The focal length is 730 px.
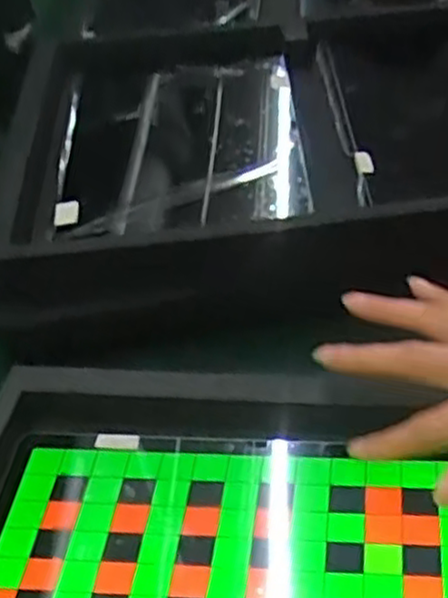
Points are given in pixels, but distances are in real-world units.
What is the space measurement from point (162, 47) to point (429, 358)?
395 millimetres

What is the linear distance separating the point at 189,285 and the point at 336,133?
172 millimetres

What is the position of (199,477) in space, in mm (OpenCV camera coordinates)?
(-13, 93, 374)

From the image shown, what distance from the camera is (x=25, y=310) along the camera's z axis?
45.9 centimetres

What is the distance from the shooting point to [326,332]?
47.3 centimetres

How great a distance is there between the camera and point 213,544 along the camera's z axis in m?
0.340

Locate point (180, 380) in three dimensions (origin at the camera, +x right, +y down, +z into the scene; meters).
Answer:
(-0.024, 0.046, 0.404)

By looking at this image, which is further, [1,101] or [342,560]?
[1,101]

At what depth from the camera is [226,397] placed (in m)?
0.392

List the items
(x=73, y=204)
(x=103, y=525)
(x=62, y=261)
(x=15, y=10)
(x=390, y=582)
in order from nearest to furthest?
(x=390, y=582)
(x=103, y=525)
(x=62, y=261)
(x=73, y=204)
(x=15, y=10)

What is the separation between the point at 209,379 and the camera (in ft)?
1.320

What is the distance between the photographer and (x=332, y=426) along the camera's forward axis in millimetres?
383

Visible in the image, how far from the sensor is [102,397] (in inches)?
15.94

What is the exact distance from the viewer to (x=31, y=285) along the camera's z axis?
0.451 meters

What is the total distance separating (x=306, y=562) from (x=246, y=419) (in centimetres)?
9.3

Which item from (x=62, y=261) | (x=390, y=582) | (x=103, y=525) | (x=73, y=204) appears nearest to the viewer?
(x=390, y=582)

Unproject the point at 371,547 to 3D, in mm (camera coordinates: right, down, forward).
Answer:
(70, 118, 329)

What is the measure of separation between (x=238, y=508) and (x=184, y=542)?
0.032 meters

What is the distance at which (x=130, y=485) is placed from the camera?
1.222 feet

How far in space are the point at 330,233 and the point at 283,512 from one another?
0.172m

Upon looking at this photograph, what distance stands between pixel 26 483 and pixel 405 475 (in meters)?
0.197

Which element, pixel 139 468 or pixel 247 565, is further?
pixel 139 468

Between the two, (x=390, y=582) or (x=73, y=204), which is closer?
(x=390, y=582)
